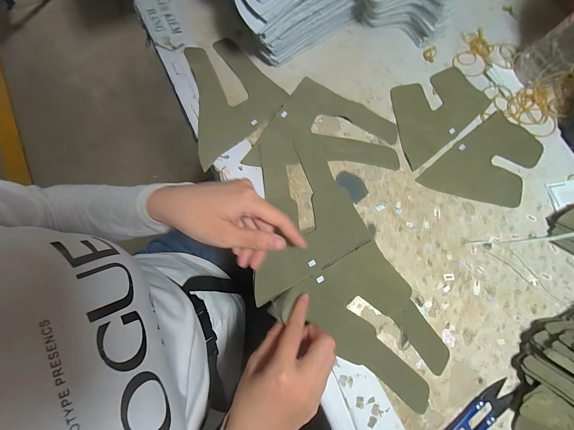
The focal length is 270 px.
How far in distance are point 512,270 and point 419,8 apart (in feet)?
1.114

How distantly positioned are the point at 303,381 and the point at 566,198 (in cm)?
37.1

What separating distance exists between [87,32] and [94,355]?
6.759 feet

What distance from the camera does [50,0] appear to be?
1587 millimetres

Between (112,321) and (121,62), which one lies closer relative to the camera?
(112,321)

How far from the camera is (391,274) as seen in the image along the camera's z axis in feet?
0.984

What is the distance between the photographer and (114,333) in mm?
189

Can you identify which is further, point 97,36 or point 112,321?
point 97,36

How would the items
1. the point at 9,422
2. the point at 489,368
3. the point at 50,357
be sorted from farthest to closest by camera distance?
the point at 489,368 → the point at 50,357 → the point at 9,422

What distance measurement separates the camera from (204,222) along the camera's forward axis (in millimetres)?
234

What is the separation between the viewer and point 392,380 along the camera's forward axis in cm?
27.5

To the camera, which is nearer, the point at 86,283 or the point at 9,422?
the point at 9,422

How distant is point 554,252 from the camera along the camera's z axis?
30.6 cm

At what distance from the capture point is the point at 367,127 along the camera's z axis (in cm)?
34.9

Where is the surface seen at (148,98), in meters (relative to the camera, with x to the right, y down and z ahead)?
(-0.741, -0.624, 1.432)

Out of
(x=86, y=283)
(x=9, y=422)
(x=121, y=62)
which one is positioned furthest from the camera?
(x=121, y=62)

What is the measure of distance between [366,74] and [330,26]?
8.3cm

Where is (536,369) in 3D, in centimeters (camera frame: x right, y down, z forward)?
(24.2, 15.0, 26.0)

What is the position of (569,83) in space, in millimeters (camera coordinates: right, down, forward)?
(371, -173, 352)

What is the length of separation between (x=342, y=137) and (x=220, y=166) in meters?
0.161

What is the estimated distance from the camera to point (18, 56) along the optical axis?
1528 millimetres

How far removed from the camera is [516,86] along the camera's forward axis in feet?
1.171

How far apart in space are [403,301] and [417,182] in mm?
144
